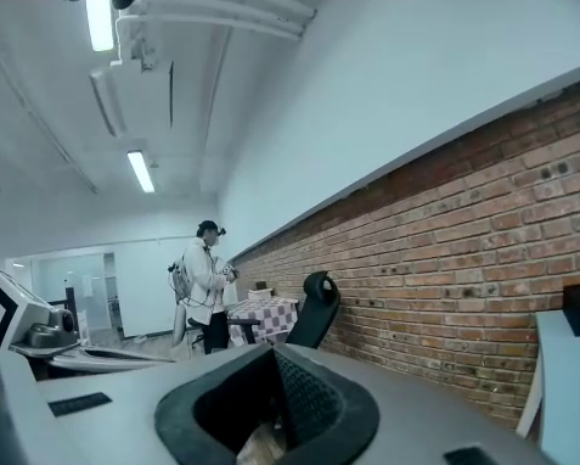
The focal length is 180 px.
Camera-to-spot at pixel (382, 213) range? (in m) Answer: Around 0.92 meters.
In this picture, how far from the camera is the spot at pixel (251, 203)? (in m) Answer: Around 2.19 meters.
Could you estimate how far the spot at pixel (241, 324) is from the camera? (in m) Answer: Around 1.20 meters.
